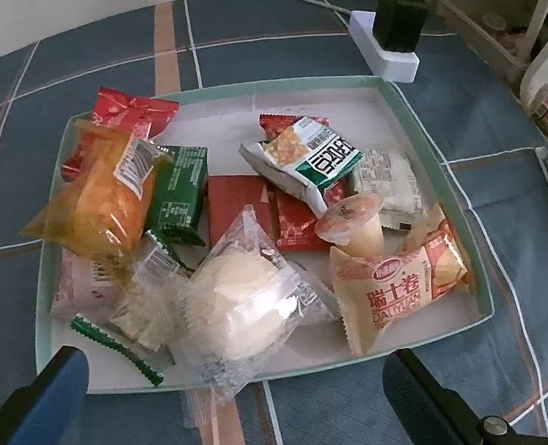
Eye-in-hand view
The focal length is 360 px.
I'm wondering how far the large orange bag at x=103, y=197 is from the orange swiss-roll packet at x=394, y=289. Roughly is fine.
17 centimeters.
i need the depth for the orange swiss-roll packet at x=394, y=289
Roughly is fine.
19 centimeters.
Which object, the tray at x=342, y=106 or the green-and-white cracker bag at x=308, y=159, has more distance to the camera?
The tray.
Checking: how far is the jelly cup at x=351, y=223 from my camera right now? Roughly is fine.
21 centimeters.
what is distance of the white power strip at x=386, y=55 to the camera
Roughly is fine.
33 centimeters.
